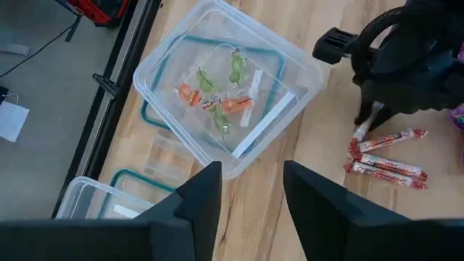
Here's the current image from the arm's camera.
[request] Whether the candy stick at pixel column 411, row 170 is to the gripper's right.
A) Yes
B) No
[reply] A
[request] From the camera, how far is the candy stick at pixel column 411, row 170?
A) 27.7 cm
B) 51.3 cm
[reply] A
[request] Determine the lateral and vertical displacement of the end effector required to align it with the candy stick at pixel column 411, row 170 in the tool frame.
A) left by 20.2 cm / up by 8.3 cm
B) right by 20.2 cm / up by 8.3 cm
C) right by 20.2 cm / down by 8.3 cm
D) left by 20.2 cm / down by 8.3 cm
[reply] C
